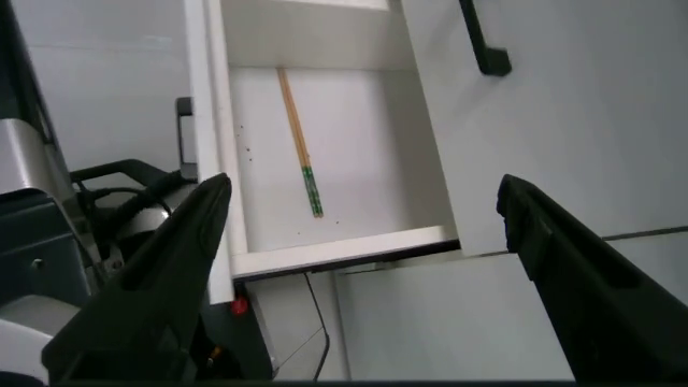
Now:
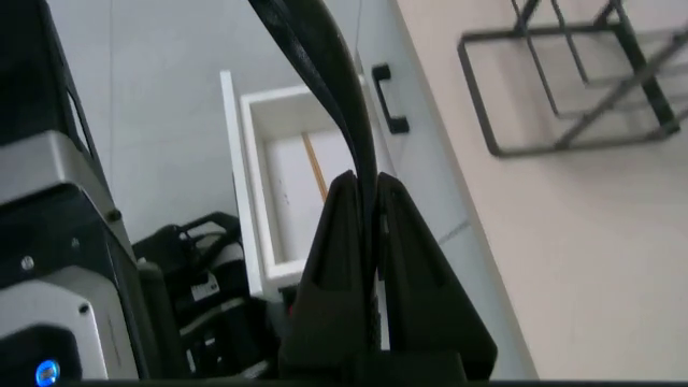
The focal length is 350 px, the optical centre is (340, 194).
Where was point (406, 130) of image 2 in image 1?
[507, 72]
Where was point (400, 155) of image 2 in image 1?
[466, 111]
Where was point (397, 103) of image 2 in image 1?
[495, 27]
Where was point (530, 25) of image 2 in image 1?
out of view
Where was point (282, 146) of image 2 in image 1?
[248, 78]
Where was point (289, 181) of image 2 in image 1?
[255, 130]
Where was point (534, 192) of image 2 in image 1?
out of view
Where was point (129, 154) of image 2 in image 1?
out of view
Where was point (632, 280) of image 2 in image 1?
out of view
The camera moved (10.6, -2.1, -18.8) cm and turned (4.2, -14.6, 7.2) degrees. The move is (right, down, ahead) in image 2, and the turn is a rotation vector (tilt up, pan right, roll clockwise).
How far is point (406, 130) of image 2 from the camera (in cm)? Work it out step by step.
Match in image 1: (507, 72)
Lens distortion: small
Corrected for the turn = (507, 72) rotated by (-4.2, 14.6, -7.2) degrees = (609, 54)
Shift in x = 609 - 406 = 203 px
Pixels from centre = 609 - 340 = 269 px
Depth = (focal length * move right - pixels from centre * move ahead) / shift = (350 * 10.6 - 269 * (-18.8)) / 203 = (3710 - (-5057.2)) / 203 = 8767.2 / 203 = 43.2 cm
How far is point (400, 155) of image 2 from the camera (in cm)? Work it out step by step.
Match in image 1: (466, 111)
Lens distortion: small
Corrected for the turn = (466, 111) rotated by (-4.2, 14.6, -7.2) degrees = (564, 106)
Shift in x = 564 - 400 = 164 px
Pixels from centre = 564 - 340 = 224 px
Depth = (focal length * move right - pixels from centre * move ahead) / shift = (350 * 10.6 - 224 * (-18.8)) / 164 = (3710 - (-4211.2)) / 164 = 7921.2 / 164 = 48.3 cm
